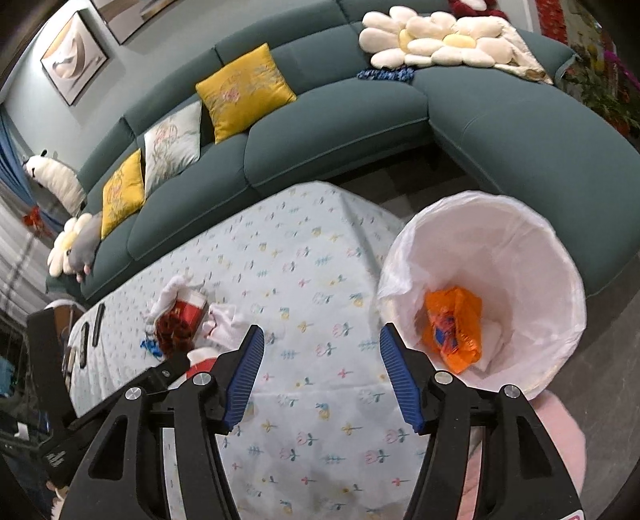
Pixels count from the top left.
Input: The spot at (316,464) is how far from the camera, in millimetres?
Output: roughly 208 mm
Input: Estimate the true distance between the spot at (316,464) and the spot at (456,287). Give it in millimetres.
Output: roughly 363 mm
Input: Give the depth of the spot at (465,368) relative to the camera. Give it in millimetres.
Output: roughly 343 mm
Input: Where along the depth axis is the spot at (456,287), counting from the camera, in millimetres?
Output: roughly 403 mm
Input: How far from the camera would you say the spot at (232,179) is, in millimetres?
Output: roughly 811 mm
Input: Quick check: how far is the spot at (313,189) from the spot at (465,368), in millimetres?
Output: roughly 421 mm
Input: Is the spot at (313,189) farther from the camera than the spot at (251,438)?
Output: yes
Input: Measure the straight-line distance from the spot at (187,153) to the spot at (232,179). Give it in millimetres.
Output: roughly 387 mm
